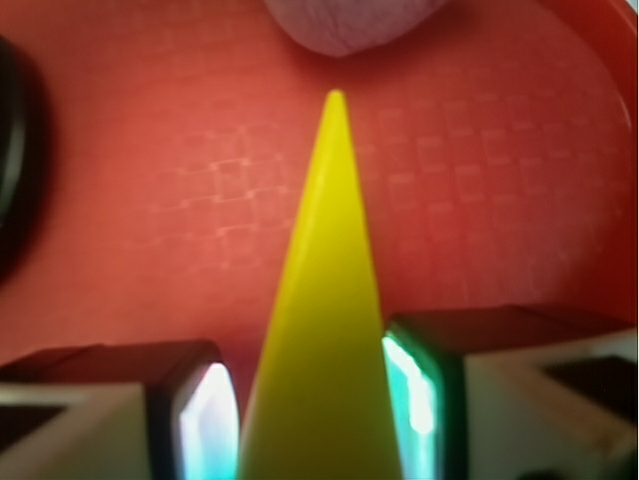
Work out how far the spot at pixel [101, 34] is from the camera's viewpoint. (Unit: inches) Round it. around 3in
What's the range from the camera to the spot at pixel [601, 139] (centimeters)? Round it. around 8cm
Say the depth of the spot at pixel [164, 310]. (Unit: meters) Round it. around 0.08m
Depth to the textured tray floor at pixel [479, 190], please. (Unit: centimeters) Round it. around 8cm
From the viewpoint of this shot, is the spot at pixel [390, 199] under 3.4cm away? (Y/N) N
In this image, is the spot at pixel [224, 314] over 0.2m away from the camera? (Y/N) N
